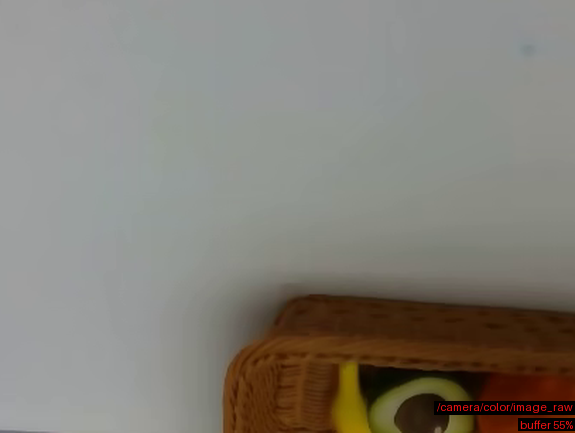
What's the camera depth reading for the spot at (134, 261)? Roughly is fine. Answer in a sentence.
The estimated depth of the spot at (134, 261) from the camera is 22 inches.

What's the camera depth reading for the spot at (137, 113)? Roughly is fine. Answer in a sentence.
The z-distance from the camera to the spot at (137, 113) is 18 inches.

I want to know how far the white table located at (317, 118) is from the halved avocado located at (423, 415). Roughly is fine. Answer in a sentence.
The white table located at (317, 118) and the halved avocado located at (423, 415) sit about 9 inches from each other.

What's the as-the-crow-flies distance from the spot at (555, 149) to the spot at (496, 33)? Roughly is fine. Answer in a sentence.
As the crow flies, the spot at (555, 149) to the spot at (496, 33) is 3 inches.

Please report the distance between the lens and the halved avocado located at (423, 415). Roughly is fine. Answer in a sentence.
The distance from the camera to the halved avocado located at (423, 415) comes out to 22 inches.

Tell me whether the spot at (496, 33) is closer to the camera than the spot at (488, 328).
yep

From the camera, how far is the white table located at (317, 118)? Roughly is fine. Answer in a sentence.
Along the camera's viewing axis, the white table located at (317, 118) is 18 inches out.

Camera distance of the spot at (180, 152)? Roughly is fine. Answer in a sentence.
The distance between the lens and the spot at (180, 152) is 19 inches.

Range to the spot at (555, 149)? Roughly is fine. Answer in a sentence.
From the look of it, the spot at (555, 149) is 19 inches from the camera.

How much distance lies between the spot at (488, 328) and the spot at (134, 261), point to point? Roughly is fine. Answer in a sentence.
The spot at (488, 328) and the spot at (134, 261) sit about 9 inches from each other.

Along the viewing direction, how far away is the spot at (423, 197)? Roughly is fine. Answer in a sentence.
The distance between the lens and the spot at (423, 197) is 20 inches.

